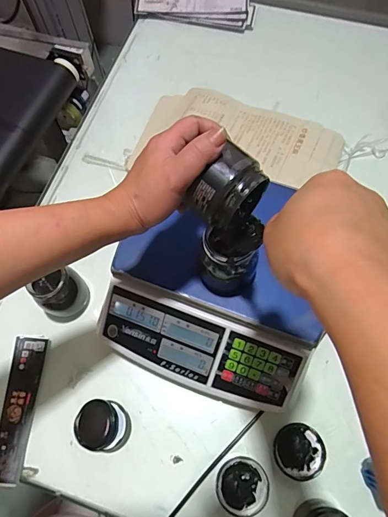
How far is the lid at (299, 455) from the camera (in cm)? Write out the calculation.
Edges: (299, 422), (299, 481)
True size ≈ 7.5 cm
Size in the image = 481 - 422 = 59 px
Focal length ≈ 380 px
Depth = focal length · true size / size in the image = 380 · 7.5 / 59 = 48.3 cm
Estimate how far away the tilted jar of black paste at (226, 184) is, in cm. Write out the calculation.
Edges: (253, 158), (203, 221)
True size ≈ 6.7 cm
Size in the image = √((253 - 203)² + (221 - 158)²) = 80 px
Depth = focal length · true size / size in the image = 380 · 6.7 / 80 = 31.8 cm
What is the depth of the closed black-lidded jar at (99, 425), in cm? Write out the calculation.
Edges: (73, 425), (131, 425)
True size ≈ 7.5 cm
Size in the image = 131 - 73 = 58 px
Depth = focal length · true size / size in the image = 380 · 7.5 / 58 = 49.1 cm
